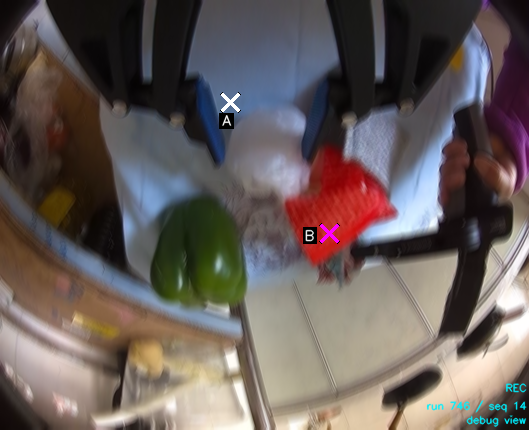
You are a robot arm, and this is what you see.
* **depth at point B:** 125 mm
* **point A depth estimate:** 128 mm
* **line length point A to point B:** 112 mm
